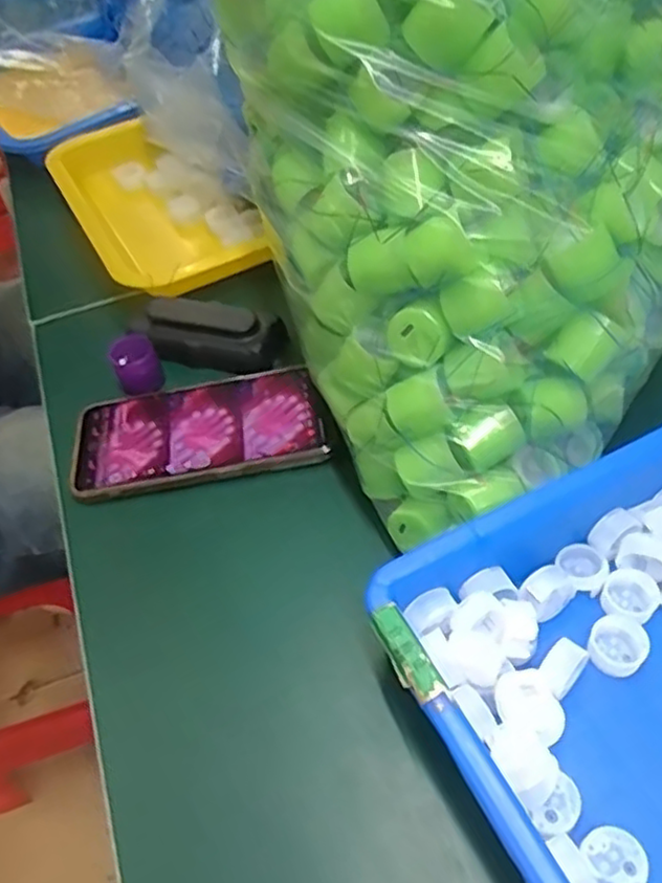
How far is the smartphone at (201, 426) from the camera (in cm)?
45.8
